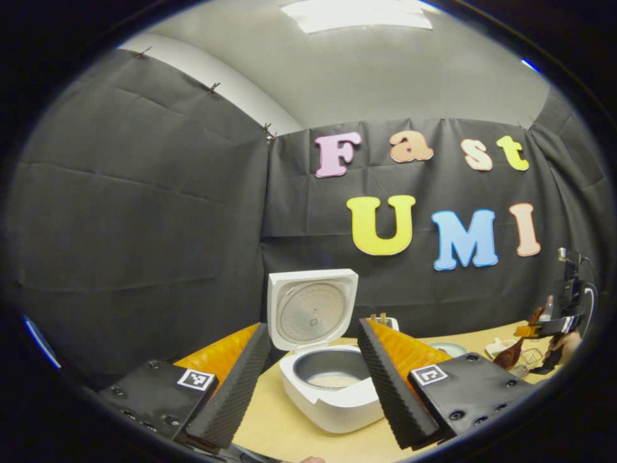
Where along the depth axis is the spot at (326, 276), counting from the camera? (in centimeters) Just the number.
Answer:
54.2
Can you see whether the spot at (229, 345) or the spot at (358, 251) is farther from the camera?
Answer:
spot at (358, 251)
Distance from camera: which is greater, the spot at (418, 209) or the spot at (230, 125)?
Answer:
spot at (230, 125)
